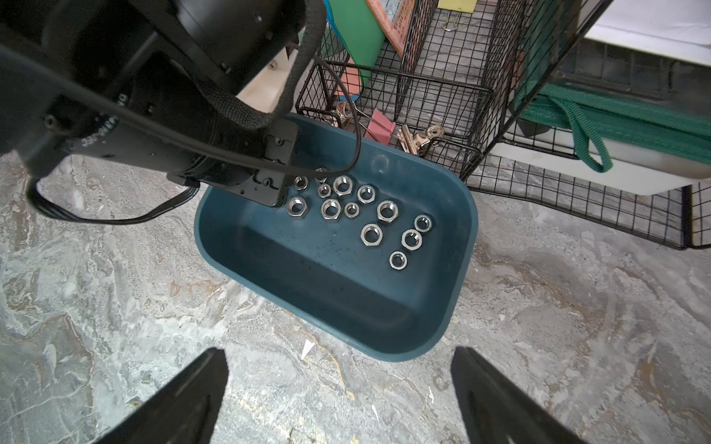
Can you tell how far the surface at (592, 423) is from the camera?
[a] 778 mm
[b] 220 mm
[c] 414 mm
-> b
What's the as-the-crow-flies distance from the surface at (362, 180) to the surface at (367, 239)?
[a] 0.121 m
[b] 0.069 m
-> b
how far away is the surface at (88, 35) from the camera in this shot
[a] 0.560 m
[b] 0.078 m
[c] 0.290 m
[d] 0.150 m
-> b
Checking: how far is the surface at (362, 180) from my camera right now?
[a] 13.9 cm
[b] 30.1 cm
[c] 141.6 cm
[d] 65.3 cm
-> b
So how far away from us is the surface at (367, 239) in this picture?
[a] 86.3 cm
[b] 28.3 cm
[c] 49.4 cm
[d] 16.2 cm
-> b
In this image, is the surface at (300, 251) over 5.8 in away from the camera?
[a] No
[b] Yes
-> b
